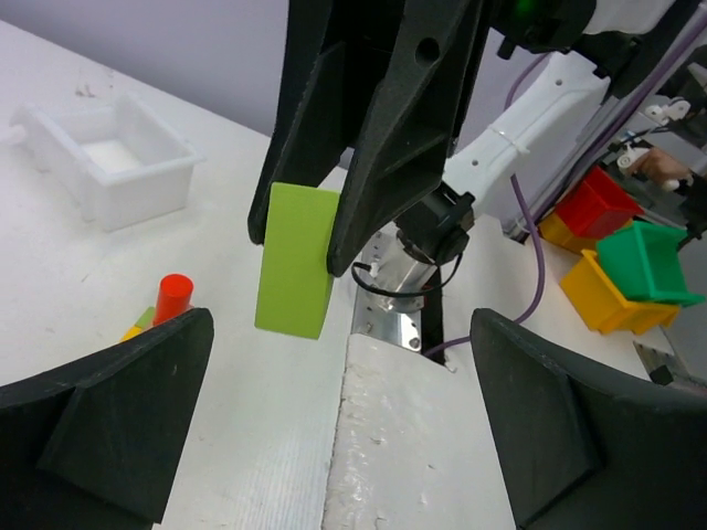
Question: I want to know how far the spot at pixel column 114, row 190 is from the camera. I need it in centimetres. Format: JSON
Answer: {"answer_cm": 41.9}

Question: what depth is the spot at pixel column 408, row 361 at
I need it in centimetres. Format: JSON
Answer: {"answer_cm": 49.6}

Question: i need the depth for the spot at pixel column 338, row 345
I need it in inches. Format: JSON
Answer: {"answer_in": 19.2}

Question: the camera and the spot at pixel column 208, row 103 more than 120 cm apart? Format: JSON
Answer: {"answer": false}

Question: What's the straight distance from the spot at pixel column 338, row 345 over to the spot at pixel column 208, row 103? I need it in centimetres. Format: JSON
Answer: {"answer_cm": 50.4}

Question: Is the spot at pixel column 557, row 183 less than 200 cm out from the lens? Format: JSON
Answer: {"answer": true}

